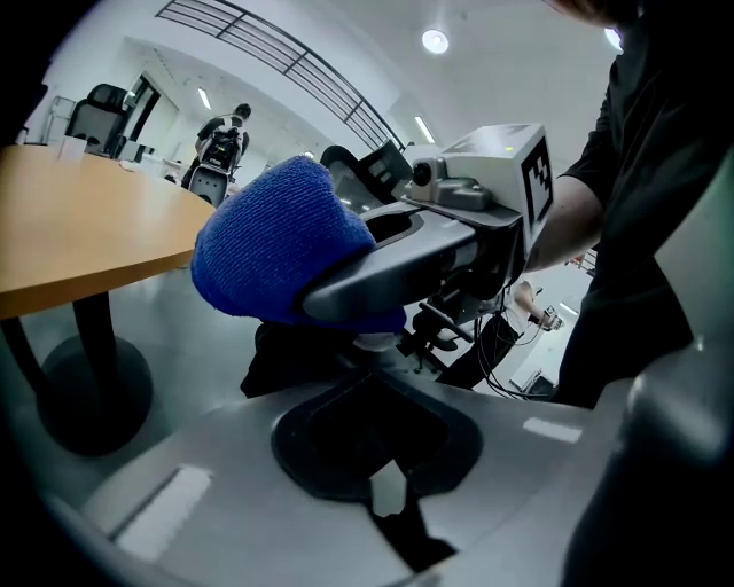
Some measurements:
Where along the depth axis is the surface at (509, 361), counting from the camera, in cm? 172.7 centimetres.
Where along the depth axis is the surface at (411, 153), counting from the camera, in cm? 351.4 centimetres.
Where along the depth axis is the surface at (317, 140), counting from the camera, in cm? 293.3 centimetres.
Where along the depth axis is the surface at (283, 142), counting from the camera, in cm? 353.4 centimetres.
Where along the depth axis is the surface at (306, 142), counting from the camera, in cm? 321.0 centimetres.
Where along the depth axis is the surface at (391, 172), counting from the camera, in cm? 55.2 centimetres.
